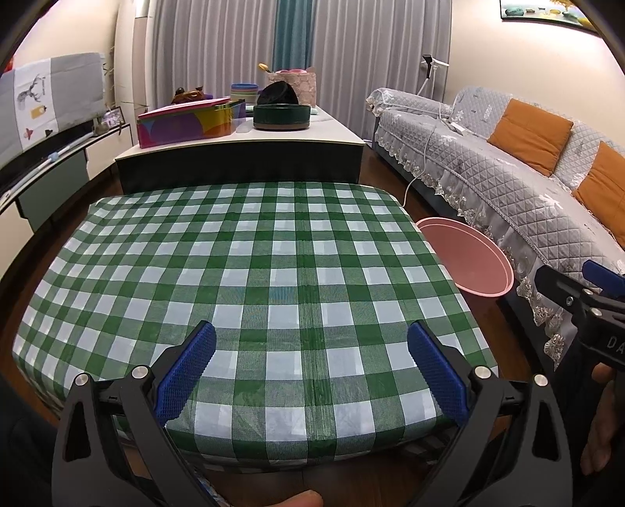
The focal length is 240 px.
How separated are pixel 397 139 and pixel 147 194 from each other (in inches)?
54.81

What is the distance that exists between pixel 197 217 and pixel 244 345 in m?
0.26

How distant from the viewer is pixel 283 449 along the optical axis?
0.14 meters

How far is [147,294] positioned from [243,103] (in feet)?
1.86

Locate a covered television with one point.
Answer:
(50, 98)

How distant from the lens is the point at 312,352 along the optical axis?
21.4 cm

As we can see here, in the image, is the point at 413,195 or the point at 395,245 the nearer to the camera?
the point at 395,245

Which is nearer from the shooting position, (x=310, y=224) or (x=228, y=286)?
(x=228, y=286)

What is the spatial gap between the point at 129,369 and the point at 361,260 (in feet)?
1.02

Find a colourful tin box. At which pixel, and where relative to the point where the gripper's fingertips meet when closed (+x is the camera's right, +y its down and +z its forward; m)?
(187,122), offset (-0.271, -0.320, 0.281)

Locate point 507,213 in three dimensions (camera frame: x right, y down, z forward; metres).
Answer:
(0.612, -0.127, 0.565)

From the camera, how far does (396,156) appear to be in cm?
135.9

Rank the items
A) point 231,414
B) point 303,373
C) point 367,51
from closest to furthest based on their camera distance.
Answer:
point 231,414 → point 303,373 → point 367,51

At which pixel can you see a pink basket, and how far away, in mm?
(300,87), 806 mm

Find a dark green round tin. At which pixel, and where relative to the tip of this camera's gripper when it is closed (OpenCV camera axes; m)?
(282, 115), offset (-0.068, -0.346, 0.342)

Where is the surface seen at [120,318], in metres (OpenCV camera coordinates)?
(-0.227, 0.075, 0.210)

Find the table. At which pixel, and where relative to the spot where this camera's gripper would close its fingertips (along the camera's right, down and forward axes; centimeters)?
[250,249], offset (-8.5, -4.2, 19.2)

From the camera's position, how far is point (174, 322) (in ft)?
0.73

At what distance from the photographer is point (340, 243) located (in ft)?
1.13

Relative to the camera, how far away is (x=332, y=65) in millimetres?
1686

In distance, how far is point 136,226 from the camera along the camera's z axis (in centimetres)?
35.2

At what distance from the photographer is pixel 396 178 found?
140.8 centimetres
